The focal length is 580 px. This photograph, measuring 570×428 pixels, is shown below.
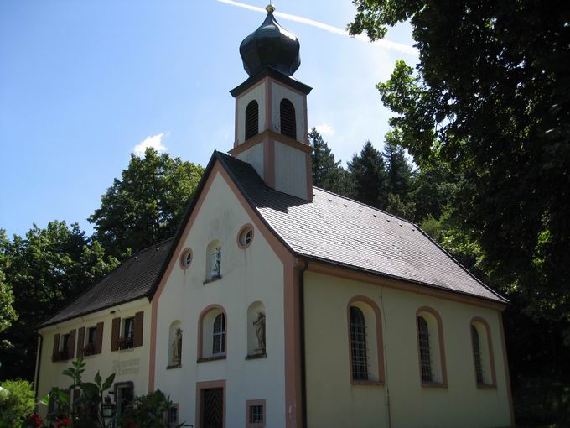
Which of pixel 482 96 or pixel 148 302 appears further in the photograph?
pixel 148 302

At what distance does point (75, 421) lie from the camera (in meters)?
10.1

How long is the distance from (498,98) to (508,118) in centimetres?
49

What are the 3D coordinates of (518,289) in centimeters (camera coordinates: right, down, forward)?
(541, 174, 1342)

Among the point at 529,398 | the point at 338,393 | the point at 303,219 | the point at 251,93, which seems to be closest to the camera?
the point at 338,393

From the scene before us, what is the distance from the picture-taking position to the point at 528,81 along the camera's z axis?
11.8 meters

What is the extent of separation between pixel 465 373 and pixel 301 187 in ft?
28.1

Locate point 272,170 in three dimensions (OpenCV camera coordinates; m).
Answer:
(-0.42, -1.50, 20.08)

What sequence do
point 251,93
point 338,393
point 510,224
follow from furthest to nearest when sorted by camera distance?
1. point 251,93
2. point 338,393
3. point 510,224

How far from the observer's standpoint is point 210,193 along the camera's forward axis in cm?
1928

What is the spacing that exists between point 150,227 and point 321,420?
28.3 metres

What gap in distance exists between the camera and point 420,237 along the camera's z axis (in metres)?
24.9

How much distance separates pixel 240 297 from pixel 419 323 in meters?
6.36

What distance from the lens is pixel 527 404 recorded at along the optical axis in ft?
84.4

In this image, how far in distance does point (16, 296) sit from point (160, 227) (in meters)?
10.7

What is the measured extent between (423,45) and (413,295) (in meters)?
9.13

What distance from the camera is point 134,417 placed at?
38.5 feet

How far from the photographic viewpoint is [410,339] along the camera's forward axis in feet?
58.9

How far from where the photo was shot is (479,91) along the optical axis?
1220cm

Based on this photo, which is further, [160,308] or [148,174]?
[148,174]

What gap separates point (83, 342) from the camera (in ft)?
79.5

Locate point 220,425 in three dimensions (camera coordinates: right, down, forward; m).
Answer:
(-1.80, 5.96, 16.30)

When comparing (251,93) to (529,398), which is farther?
(529,398)
